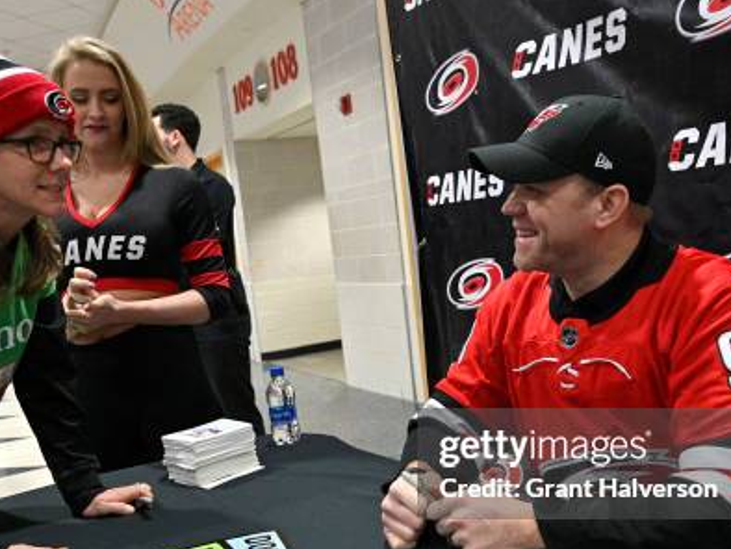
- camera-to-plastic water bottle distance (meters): 1.9
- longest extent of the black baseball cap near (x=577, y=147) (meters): 0.3
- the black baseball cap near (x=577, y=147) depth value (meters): 1.5
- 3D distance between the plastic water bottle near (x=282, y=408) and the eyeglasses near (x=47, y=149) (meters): 0.8
